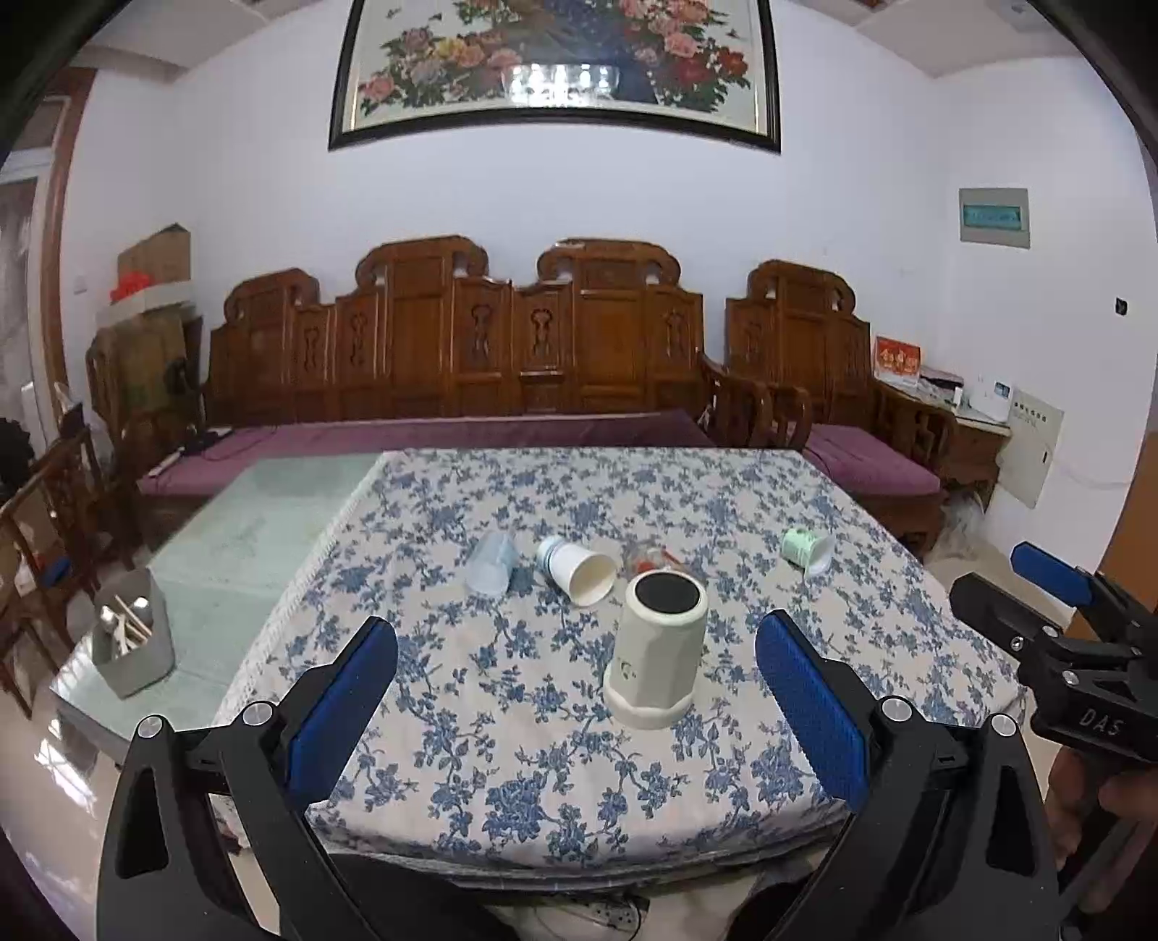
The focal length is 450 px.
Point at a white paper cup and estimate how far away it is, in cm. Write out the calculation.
Pixel: (585, 573)
Endpoints: (536, 557), (610, 588)
Size in the image = √((610 - 536)² + (588 - 557)²) = 80 px
Actual size ≈ 10.1 cm
Distance from the camera = focal length × actual size / size in the image = 450 × 10.1 / 80 = 56.8 cm
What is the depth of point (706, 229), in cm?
144.7
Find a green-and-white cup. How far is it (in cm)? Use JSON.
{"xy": [810, 550], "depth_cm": 55.8}
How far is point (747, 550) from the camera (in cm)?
64.1
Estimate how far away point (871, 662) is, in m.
0.420
